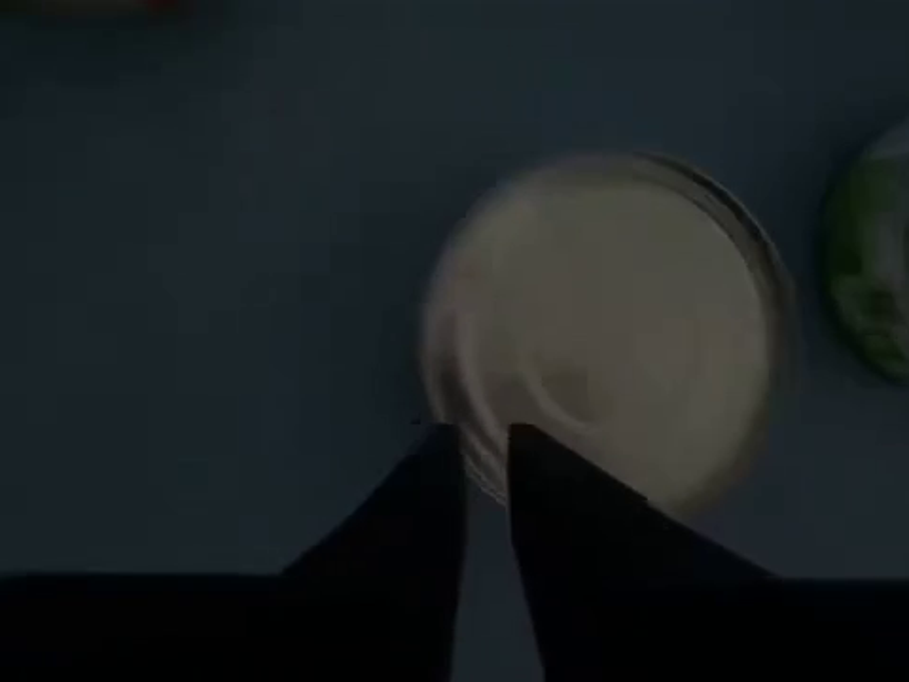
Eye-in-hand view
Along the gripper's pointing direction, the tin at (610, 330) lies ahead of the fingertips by 22mm.
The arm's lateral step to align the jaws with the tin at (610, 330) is 27mm right.
